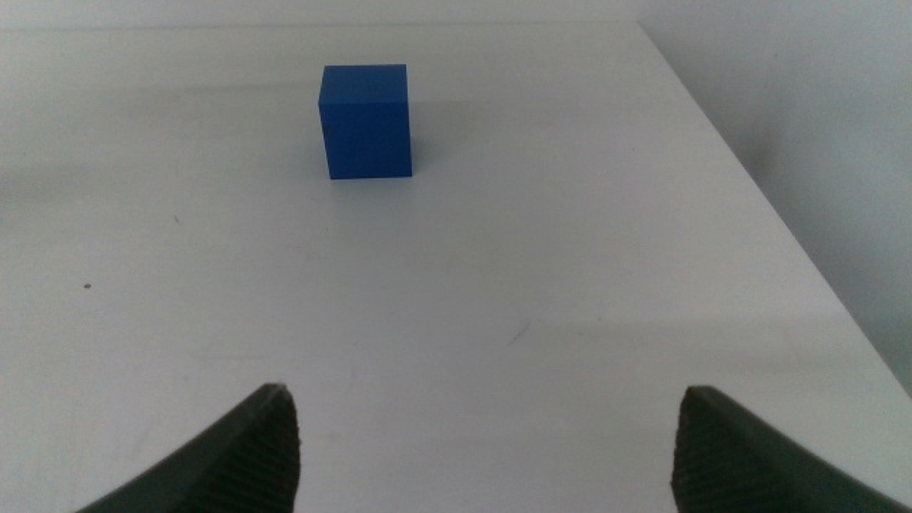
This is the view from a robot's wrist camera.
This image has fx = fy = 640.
Actual length of the blue cube seen at (368, 121), please.
=> Roughly 0.070 m at its longest.
Can you estimate how wide the blue cube seen at (368, 121) actually is?
=> 0.050 m
How far is the blue cube seen at (368, 121) from me, looking through this camera?
=> The depth is 0.371 m.
